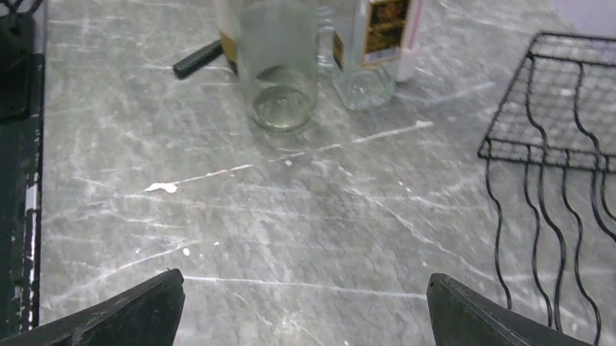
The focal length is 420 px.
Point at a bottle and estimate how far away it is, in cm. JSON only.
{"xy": [370, 19], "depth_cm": 39.5}
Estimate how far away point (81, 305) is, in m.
0.371
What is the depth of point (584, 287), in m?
0.387
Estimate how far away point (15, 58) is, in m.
0.508
